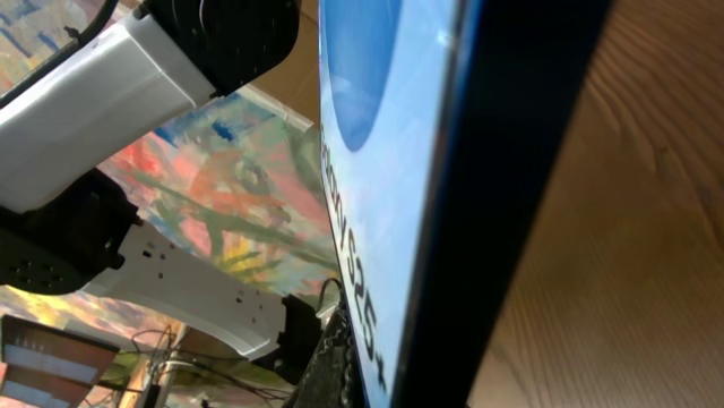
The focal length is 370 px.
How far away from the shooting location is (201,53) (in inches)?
7.39

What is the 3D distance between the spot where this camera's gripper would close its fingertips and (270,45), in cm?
15.7

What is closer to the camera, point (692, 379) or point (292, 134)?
point (692, 379)

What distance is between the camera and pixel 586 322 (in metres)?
0.316

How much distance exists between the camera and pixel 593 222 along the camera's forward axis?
1.145 ft

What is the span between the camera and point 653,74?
1.195 feet

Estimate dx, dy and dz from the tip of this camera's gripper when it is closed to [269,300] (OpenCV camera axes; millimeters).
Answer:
(-102, 79, 328)

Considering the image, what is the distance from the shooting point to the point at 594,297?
31.9cm

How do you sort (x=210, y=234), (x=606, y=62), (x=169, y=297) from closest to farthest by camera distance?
(x=169, y=297) → (x=606, y=62) → (x=210, y=234)

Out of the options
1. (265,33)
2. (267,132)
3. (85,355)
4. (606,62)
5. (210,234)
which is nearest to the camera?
(265,33)

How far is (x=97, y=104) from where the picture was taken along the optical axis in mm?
203

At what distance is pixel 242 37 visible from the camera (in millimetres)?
186

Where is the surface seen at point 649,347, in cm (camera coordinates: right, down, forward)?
(22.0, 10.9, 27.4)

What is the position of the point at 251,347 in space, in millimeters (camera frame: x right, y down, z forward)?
(-117, 159, 401)

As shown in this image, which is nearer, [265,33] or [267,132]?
[265,33]

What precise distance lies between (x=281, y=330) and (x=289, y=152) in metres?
0.632

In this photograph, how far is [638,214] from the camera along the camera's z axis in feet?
1.048

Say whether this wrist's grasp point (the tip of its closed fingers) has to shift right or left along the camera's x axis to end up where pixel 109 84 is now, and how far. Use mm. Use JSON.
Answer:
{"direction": "left", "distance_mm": 134}

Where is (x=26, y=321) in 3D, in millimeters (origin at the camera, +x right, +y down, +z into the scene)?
(-1114, 399, 1222)

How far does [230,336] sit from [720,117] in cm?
49.3

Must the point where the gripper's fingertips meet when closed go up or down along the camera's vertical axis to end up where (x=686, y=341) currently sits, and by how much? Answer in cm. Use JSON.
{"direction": "down", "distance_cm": 6.5}

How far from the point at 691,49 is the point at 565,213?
190 millimetres

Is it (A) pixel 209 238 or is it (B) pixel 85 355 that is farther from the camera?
(B) pixel 85 355

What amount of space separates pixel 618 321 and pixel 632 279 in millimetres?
37

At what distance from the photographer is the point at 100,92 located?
0.649 feet
